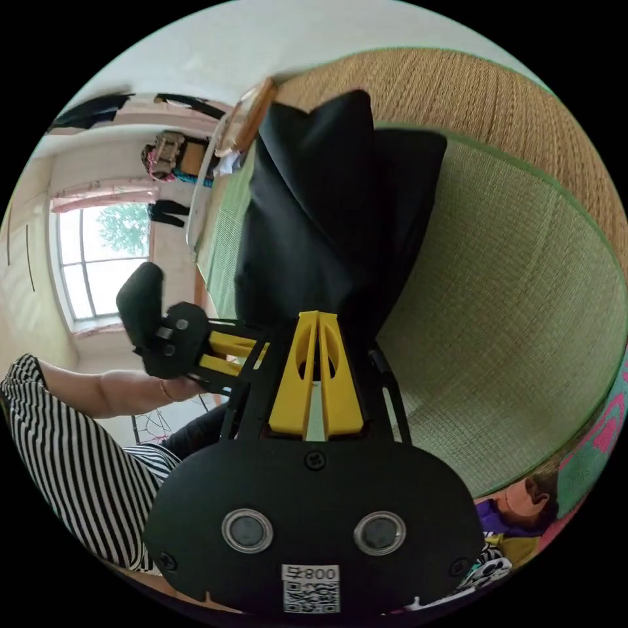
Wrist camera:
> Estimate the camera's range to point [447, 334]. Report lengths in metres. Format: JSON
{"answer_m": 0.198}
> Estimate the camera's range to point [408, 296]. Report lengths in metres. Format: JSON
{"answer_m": 0.230}
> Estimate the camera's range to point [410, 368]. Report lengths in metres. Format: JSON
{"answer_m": 0.240}
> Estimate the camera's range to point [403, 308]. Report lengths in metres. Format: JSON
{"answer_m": 0.238}
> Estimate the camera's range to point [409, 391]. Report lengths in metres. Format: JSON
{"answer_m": 0.243}
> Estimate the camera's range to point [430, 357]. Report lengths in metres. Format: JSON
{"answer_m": 0.217}
